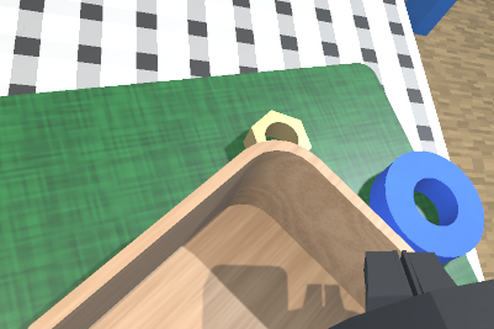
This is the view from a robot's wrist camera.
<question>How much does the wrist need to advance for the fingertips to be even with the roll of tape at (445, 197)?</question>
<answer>roughly 18.4 centimetres</answer>
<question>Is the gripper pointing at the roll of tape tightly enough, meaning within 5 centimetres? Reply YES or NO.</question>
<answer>NO</answer>
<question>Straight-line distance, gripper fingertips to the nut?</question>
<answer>roughly 19.4 centimetres</answer>
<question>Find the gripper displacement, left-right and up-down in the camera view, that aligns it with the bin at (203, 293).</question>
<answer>left 6.4 centimetres / down 9.5 centimetres</answer>
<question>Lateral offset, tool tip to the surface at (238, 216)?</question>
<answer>left 4.9 centimetres</answer>
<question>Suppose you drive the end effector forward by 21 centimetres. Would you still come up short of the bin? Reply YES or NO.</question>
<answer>NO</answer>
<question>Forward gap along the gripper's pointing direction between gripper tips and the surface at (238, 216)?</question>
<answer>roughly 13.9 centimetres</answer>
